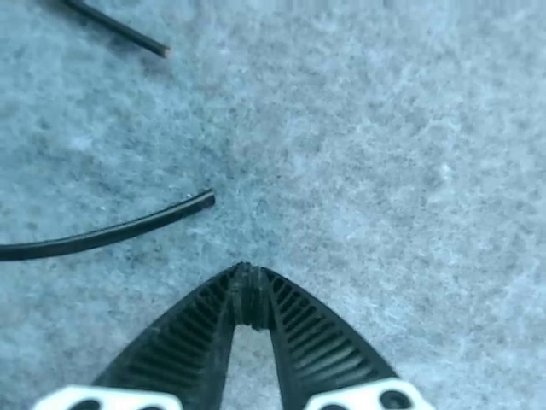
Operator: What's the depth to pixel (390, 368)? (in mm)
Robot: 84 millimeters.
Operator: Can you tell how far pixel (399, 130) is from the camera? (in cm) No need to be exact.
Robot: 12 centimeters.
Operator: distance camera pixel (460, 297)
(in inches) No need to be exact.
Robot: 5 inches.
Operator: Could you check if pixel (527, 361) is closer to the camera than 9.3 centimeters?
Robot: No.
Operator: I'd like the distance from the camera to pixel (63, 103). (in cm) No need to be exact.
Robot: 12 centimeters.
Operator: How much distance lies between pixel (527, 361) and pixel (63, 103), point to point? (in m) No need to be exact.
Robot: 0.18 meters.
